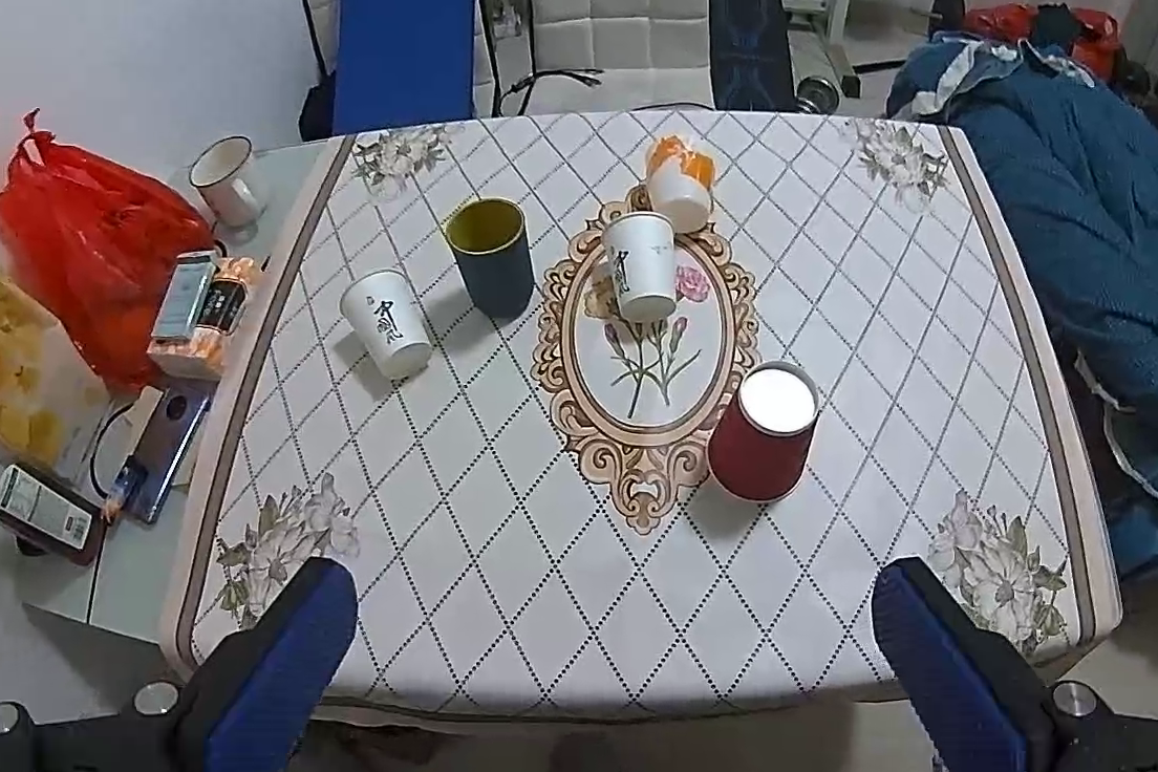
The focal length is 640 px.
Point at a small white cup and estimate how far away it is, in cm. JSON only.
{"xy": [638, 241], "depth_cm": 57.6}
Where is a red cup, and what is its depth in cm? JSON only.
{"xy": [760, 441], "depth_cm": 44.2}
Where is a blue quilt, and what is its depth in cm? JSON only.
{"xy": [1121, 299], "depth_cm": 98.7}
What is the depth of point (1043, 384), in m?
0.551
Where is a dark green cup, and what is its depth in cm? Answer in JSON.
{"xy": [487, 232], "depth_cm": 56.7}
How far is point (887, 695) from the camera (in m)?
0.449
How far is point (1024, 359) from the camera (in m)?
0.568
